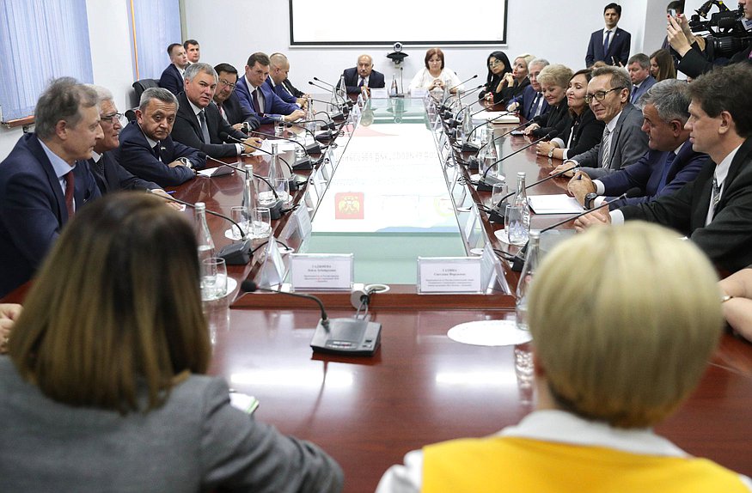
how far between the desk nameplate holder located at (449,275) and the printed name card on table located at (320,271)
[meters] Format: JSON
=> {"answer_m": 0.44}
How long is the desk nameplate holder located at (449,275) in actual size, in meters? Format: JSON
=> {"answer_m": 0.21}
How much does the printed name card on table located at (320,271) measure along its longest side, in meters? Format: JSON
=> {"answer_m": 0.21}
